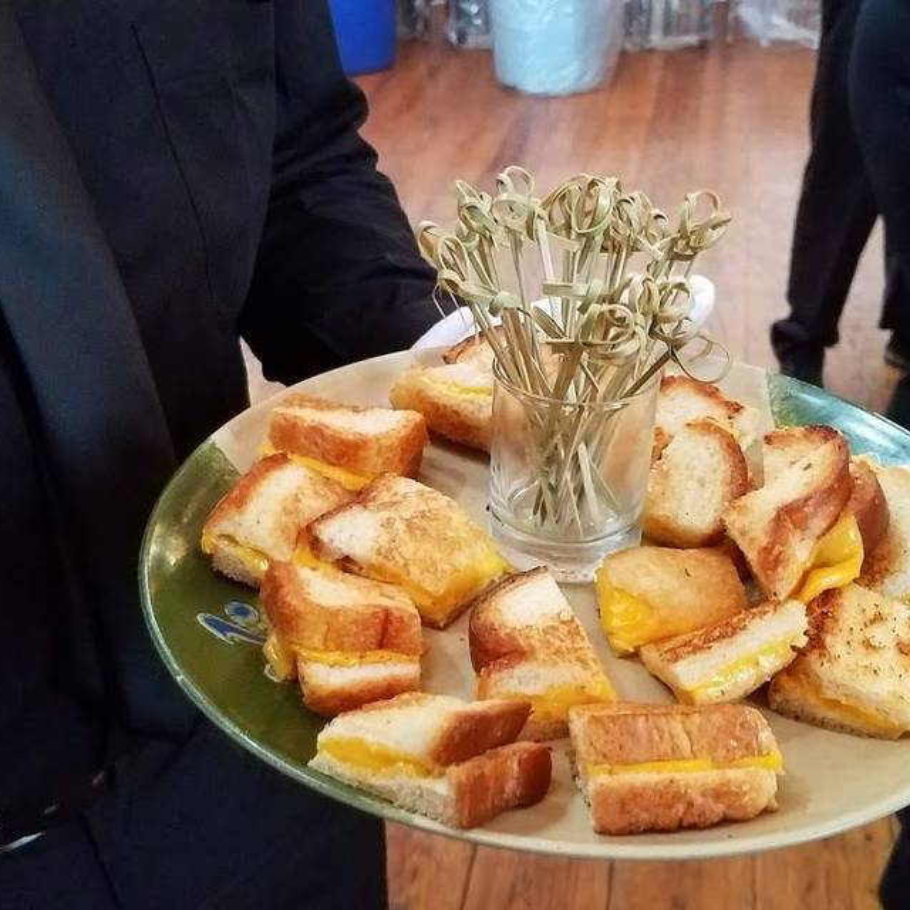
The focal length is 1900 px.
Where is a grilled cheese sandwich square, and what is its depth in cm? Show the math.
Position in the image: (437, 755)
Opposite edges: (317, 741), (550, 769)
Apparent span = sqrt((550 - 317)^2 + (769 - 741)^2) = 235 px
Actual span ≈ 8.4 cm
Distance from the camera = focal length * actual span / apparent span = 1900 * 8.4 / 235 = 67.9 cm
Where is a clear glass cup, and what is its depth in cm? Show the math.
Position in the image: (568, 477)
Opposite edges: (548, 565), (586, 403)
Apparent span = sqrt((586 - 548)^2 + (565 - 403)^2) = 166 px
Actual span ≈ 7.1 cm
Distance from the camera = focal length * actual span / apparent span = 1900 * 7.1 / 166 = 81.3 cm
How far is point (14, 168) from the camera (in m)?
0.691
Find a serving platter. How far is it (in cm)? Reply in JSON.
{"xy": [559, 821], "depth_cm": 68.2}
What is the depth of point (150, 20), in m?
0.779
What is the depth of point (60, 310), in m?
0.715
